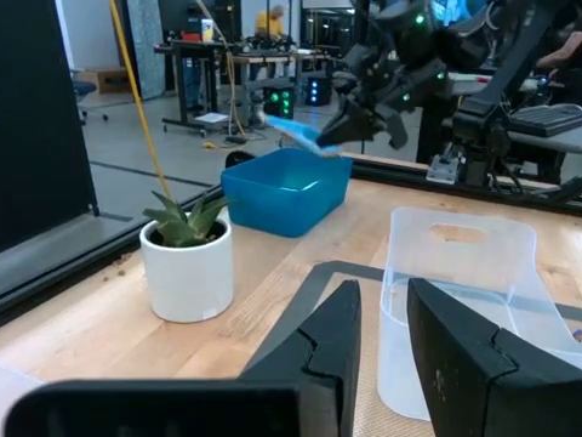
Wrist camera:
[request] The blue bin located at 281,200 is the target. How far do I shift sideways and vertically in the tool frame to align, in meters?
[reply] 0.093 meters to the left, 0.090 meters down.
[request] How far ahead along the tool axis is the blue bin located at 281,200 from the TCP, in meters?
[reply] 0.384 meters.
